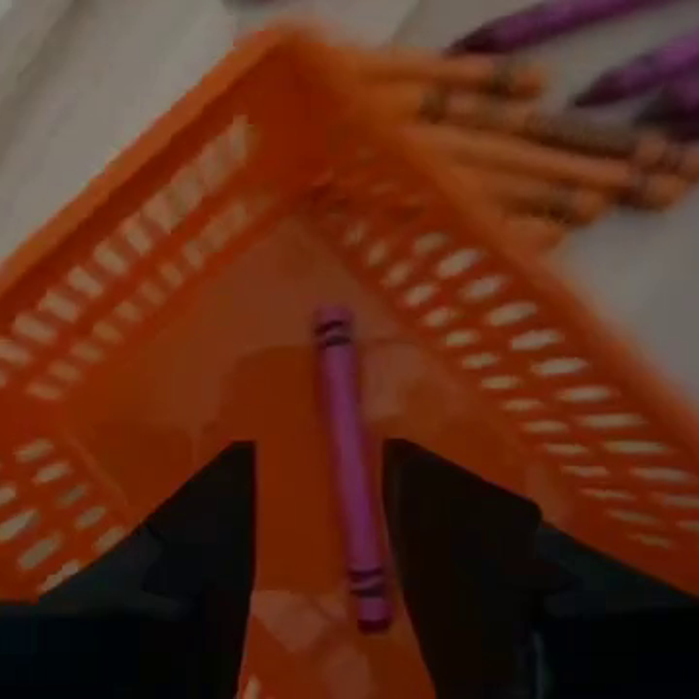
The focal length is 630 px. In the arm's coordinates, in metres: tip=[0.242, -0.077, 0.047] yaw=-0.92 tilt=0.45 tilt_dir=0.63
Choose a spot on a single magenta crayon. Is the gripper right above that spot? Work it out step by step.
Single magenta crayon: at (352, 466)
Where the gripper would land: (306, 449)
Error right in the picture ≈ 0.011 m
Error up in the picture ≈ -0.004 m
Picture right, in the arm's axes = (cos(yaw), sin(yaw)) = (cos(-0.92), sin(-0.92)) = (0.606, -0.796)
Picture up, in the arm's axes = (-sin(yaw), cos(yaw)) = (0.796, 0.606)
Move = error right * picture right + error up * picture up = 0.011 * (0.606, -0.796) + (-0.004) * (0.796, 0.606) = (0.003, -0.011) m
Target = tip + move = (0.242, -0.077) + (0.003, -0.011) = (0.245, -0.088) m
Length of the move = sqrt(0.003^2 + (-0.011)^2) = 0.011 m
Lined up (within 0.02 m)? 0.011 < 0.02, so yes
